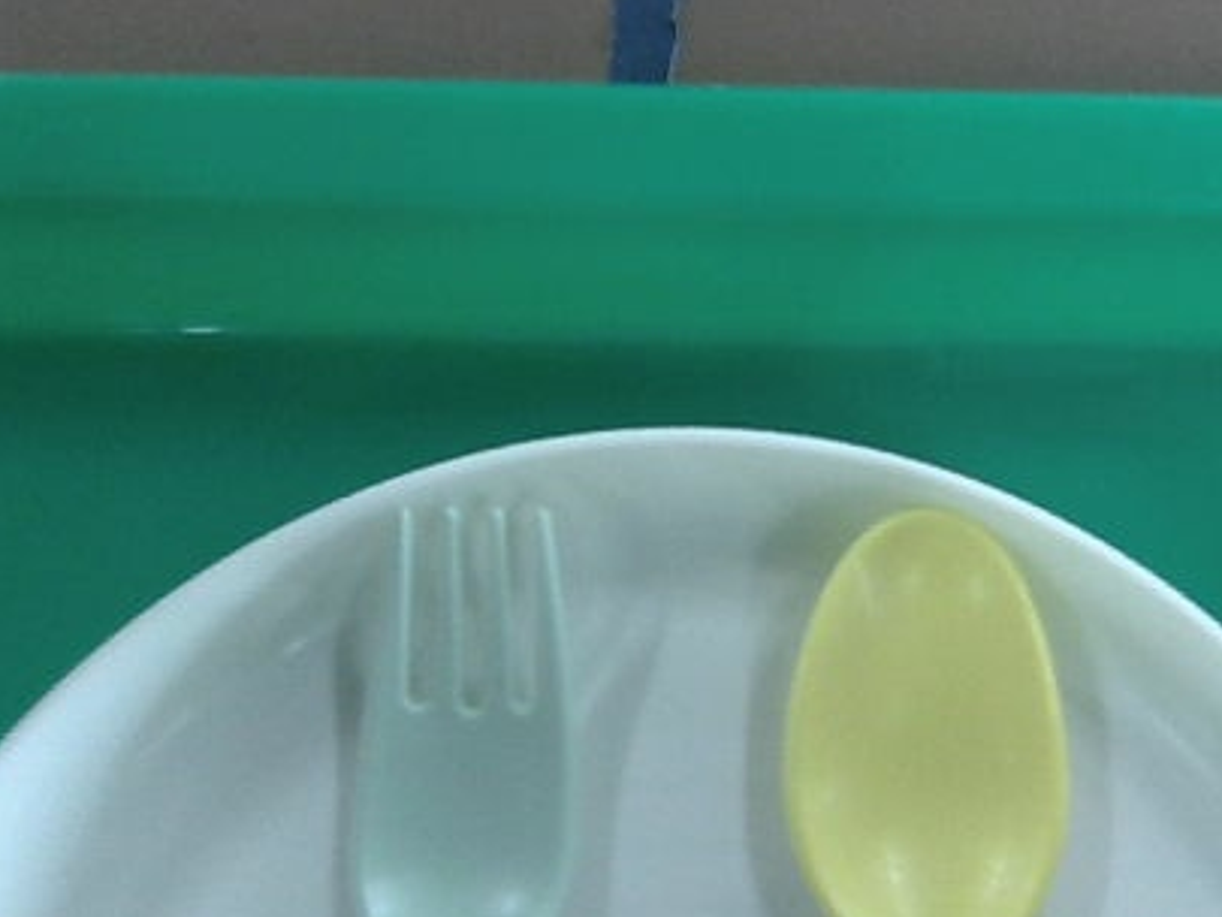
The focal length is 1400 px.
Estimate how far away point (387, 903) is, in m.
0.16
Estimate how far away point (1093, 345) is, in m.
0.19
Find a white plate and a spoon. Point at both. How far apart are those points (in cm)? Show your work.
White plate: at (122, 888), depth ≈ 15.8 cm
Spoon: at (921, 728), depth ≈ 16.2 cm
Gap across the image ≈ 9.2 cm
Depth gap = 16.2 − 15.8 = 0.4 cm
Straight-line distance = √(gap across the image² + depth gap²) = √(9.2² + 0.4²) = 9.2 cm
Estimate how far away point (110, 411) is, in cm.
17.7
